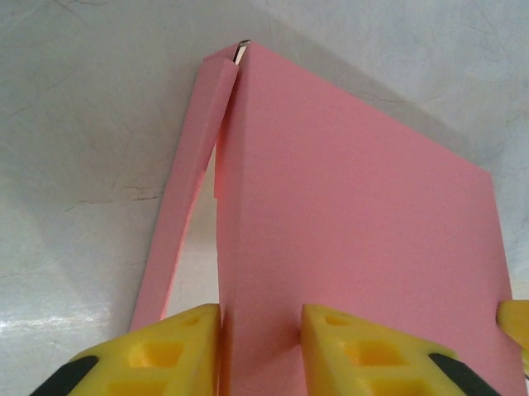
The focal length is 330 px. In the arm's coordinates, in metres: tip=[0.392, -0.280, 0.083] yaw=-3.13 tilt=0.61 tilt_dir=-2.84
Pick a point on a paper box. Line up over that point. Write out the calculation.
Paper box: at (355, 207)
Spot straight below the gripper: (262, 321)
Gap right in the image: about 0.046 m
Gap up in the image: about 0.023 m
Image right, in the arm's axes = (cos(yaw), sin(yaw)) = (cos(-3.13), sin(-3.13)) = (-1.000, -0.012)
Image up, in the arm's axes = (-sin(yaw), cos(yaw)) = (0.012, -1.000)
Move = gap right * image right + gap up * image up = 0.046 * (-1.000, -0.012) + 0.023 * (0.012, -1.000) = (-0.046, -0.024) m
Target = tip + move = (0.392, -0.280) + (-0.046, -0.024) = (0.346, -0.304) m
Length of the move = sqrt((-0.046)^2 + (-0.024)^2) = 0.052 m
Lined up already (within 0.02 m)? 0.052 >= 0.02, so no
